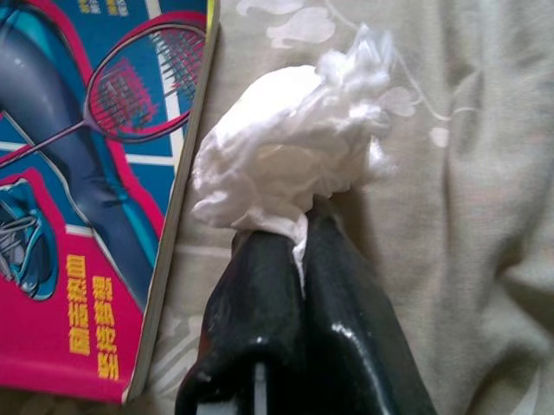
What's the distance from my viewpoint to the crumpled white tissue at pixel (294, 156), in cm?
approximately 8.0 centimetres
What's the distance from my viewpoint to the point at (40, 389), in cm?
approximately 10.2 centimetres
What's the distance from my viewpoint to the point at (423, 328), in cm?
approximately 10.4 centimetres
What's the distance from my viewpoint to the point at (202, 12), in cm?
approximately 12.9 centimetres
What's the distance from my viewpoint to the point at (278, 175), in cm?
approximately 8.1 centimetres
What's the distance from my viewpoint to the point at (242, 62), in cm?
approximately 12.9 centimetres
